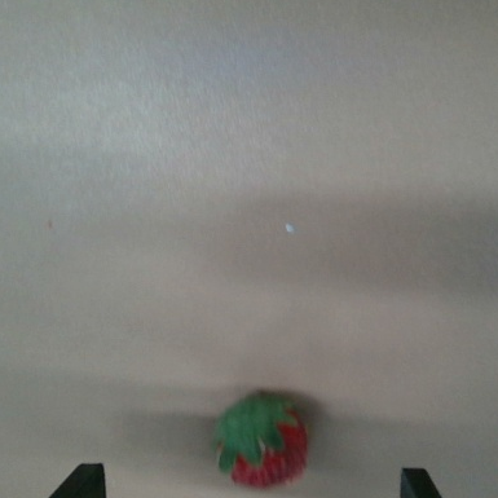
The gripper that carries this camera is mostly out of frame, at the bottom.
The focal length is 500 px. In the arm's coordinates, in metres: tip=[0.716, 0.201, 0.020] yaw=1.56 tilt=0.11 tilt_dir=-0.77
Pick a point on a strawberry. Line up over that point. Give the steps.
Strawberry: at (259, 433)
Where the gripper would land: (257, 476)
Offset right in the image ≈ 0.001 m
Offset up in the image ≈ 0.016 m
Image right, in the arm's axes = (cos(yaw), sin(yaw)) = (cos(1.56), sin(1.56)) = (0.011, 1.000)
Image up, in the arm's axes = (-sin(yaw), cos(yaw)) = (-1.000, 0.011)
Move = offset right × image right + offset up × image up = 0.001 × (0.011, 1.000) + 0.016 × (-1.000, 0.011) = (-0.016, 0.001) m
Target = tip + move = (0.716, 0.201) + (-0.016, 0.001) = (0.700, 0.202) m
Distance to move = √((-0.016)² + 0.001²) = 0.016 m
Lined up to begin with (within 0.02 m)? 0.016 < 0.02, so yes
